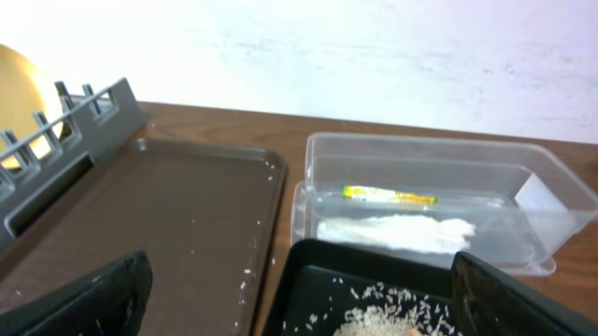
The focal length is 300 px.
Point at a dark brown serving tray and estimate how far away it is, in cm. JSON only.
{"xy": [177, 200], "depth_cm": 44.1}
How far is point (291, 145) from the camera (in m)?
0.56
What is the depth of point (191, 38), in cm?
58.8
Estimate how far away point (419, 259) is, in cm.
36.0
